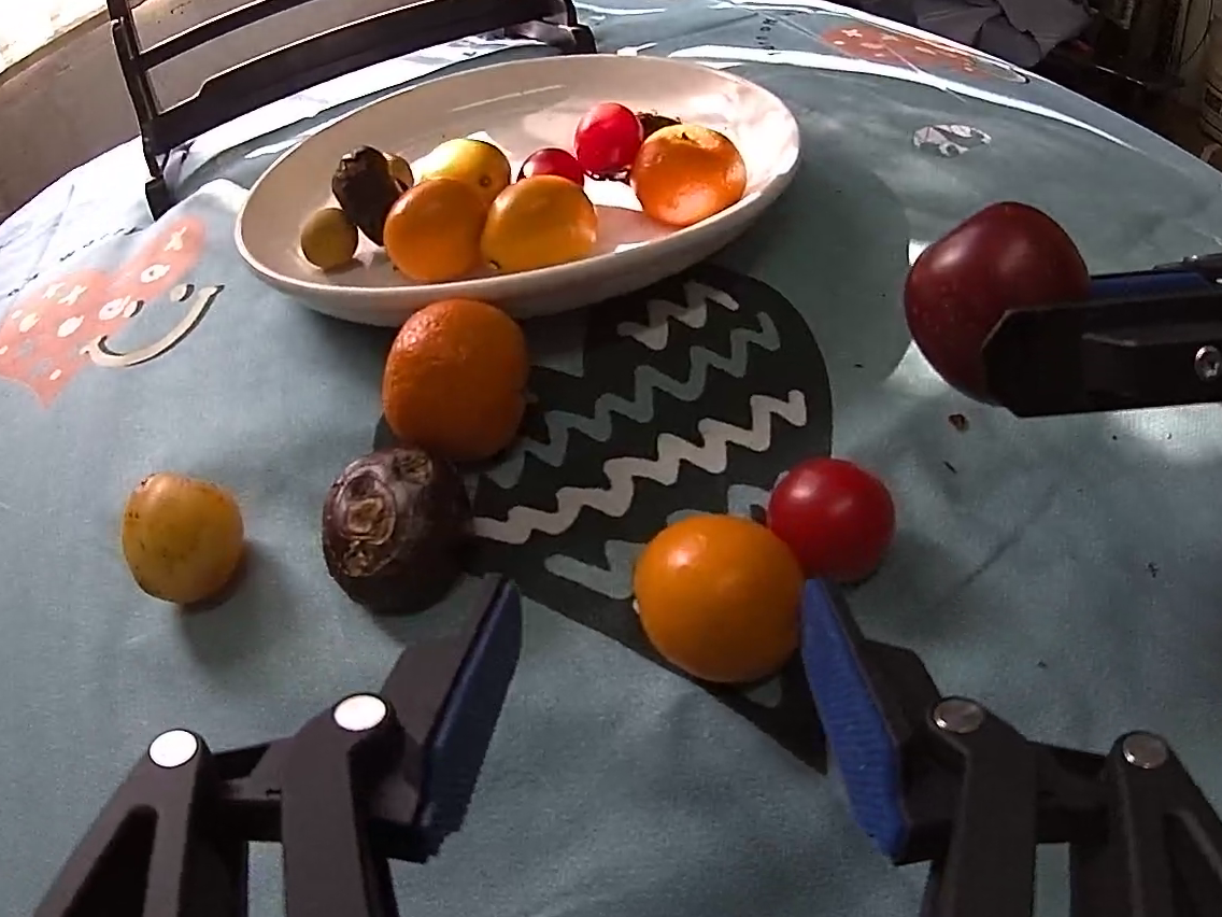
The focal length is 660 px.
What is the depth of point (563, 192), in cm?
21.8
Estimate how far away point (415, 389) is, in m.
0.165
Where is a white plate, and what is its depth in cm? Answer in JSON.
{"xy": [528, 107], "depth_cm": 36.1}
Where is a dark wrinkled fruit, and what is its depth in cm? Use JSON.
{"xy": [397, 515], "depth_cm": 15.1}
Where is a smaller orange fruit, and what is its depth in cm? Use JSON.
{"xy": [690, 169], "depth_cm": 23.5}
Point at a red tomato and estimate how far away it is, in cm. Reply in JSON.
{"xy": [833, 509], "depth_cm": 14.4}
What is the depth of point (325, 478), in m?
0.185
